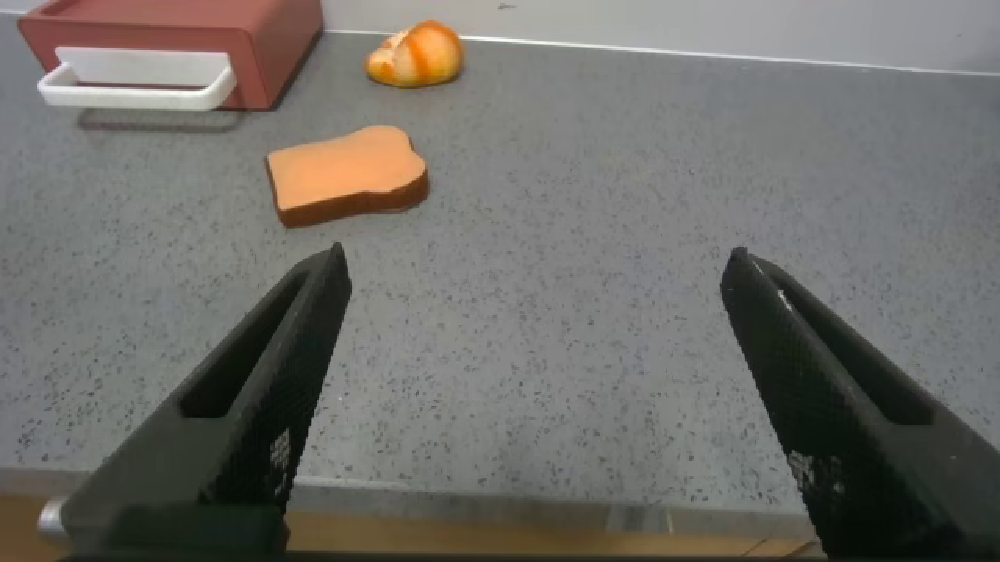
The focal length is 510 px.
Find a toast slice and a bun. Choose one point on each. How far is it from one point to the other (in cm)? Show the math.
Toast slice: pixel (346, 174), depth ≈ 39.3 cm
Bun: pixel (416, 56), depth ≈ 52.0 cm
Gap across the image ≈ 15.3 cm
Depth gap = 52.0 - 39.3 = 12.7 cm
Total distance = √(gap across the image² + depth gap²) = √(15.3² + 12.7²) = 19.9 cm
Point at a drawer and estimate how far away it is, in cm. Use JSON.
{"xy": [172, 32], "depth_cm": 43.5}
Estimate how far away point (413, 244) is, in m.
0.375
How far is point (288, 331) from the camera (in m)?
0.089
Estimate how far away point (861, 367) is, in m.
0.083
